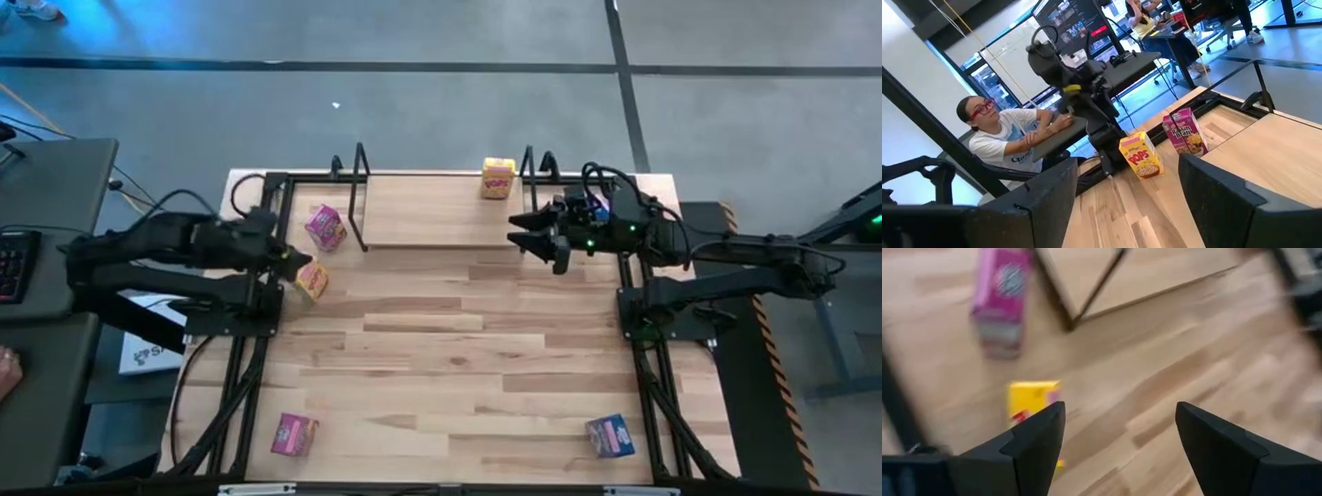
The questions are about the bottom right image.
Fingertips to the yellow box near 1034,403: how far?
Measured from the fingertips, the yellow box near 1034,403 is 3.8 inches away.

